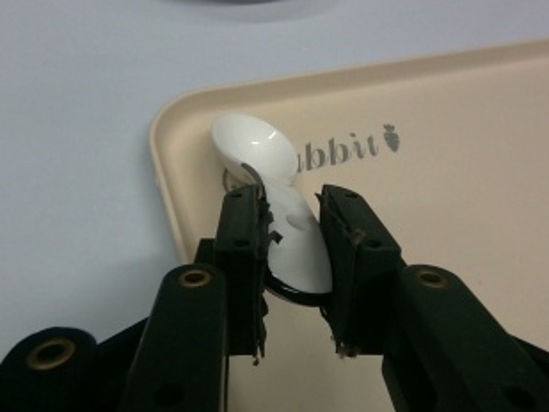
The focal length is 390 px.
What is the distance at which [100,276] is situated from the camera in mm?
150

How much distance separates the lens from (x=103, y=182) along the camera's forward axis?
0.17 metres

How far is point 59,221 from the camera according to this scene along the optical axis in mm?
161

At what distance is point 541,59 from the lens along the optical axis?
27.6 centimetres

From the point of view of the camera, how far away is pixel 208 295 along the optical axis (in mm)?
67

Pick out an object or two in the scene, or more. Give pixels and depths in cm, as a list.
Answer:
- white spoon (274, 201): 11.9 cm

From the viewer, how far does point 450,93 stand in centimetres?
24.1

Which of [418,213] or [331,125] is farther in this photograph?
[331,125]

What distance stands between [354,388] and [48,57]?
0.24 m

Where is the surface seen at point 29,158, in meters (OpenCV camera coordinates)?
(-0.118, -0.023, 0.177)

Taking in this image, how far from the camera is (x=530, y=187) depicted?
0.21 meters

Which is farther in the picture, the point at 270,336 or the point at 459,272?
the point at 459,272

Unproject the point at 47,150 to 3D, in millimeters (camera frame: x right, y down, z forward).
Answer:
(-111, -27, 181)

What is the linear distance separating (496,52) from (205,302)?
27.7 cm

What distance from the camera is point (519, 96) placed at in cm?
24.9

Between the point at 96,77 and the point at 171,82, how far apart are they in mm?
43

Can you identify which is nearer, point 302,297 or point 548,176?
point 302,297
